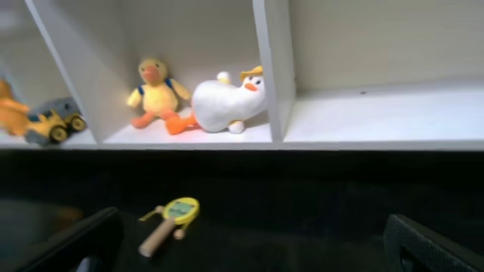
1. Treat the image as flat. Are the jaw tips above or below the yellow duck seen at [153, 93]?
In the image, the jaw tips are below the yellow duck seen at [153, 93].
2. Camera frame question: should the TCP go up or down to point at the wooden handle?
Go down.
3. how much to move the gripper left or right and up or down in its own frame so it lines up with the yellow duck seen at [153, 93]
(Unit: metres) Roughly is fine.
The alignment correction needed for the yellow duck seen at [153, 93] in the tool frame is 0.17 m left and 0.07 m down.
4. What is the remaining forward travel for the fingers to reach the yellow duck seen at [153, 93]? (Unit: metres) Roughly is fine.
0.37 m ahead.
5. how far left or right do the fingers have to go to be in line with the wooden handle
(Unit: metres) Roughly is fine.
Around 0.11 m left.
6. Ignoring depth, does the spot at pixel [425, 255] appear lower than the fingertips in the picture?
Yes.
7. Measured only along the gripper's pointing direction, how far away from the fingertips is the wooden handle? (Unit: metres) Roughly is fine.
I'd say 0.13 m.
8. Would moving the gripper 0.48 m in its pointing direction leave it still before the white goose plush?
no
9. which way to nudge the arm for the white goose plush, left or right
Confirmed: left.
